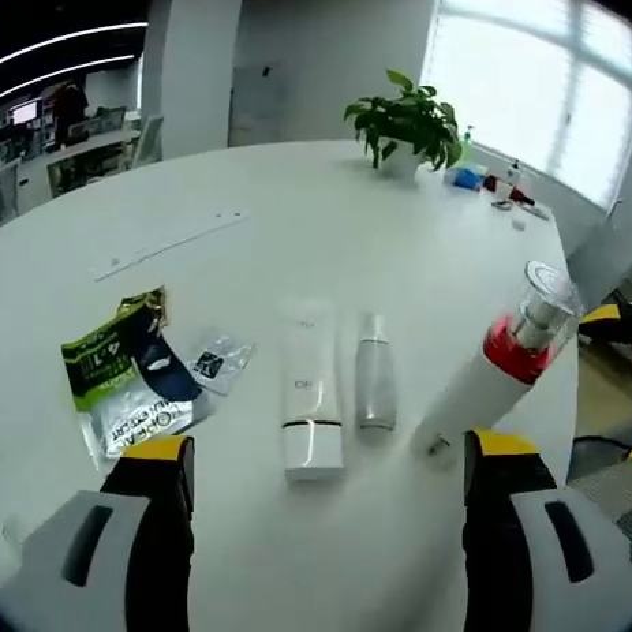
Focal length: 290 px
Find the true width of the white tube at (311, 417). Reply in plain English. Width-wise, the white tube at (311, 417) comes in at 0.041 meters.
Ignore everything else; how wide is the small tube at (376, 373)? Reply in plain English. A grasp on the small tube at (376, 373) requires a jaw opening of about 0.031 meters.
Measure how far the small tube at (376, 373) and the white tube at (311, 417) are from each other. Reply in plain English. The straight-line distance between the small tube at (376, 373) and the white tube at (311, 417) is 0.067 meters.
